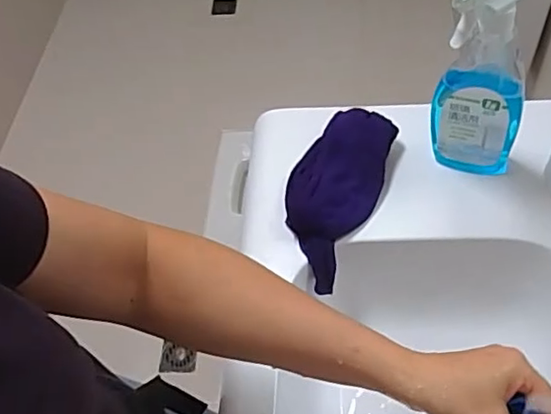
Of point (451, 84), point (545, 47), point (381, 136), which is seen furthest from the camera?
point (545, 47)

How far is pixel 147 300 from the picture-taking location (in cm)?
44.0

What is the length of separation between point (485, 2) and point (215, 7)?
75.24 inches

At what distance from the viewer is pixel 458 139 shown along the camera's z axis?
64.5cm

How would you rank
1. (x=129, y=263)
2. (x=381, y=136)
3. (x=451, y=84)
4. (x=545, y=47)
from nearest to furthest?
(x=129, y=263) < (x=451, y=84) < (x=381, y=136) < (x=545, y=47)

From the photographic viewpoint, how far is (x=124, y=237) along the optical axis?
1.378ft

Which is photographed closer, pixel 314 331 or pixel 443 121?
pixel 314 331

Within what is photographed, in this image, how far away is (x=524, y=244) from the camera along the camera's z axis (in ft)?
1.97

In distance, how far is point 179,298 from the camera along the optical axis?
0.44 meters

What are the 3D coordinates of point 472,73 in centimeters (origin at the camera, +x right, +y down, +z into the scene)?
(20.6, -14.0, 58.6)

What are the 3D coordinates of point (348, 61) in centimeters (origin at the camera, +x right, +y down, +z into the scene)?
(30.0, -59.5, 234.5)

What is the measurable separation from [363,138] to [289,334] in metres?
0.32

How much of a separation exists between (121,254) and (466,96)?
0.38 meters

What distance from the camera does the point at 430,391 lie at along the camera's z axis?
40.1 centimetres

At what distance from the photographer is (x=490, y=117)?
0.60 meters

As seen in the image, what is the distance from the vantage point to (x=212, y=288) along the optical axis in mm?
434

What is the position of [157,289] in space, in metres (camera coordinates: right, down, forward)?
(-0.084, 0.060, 0.436)

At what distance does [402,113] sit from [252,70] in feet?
5.85

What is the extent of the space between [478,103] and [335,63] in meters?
1.83

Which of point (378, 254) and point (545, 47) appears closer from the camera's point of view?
point (378, 254)

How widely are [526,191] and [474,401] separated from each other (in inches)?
13.25

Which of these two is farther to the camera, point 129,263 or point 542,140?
point 542,140

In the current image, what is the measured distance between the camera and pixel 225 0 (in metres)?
2.24
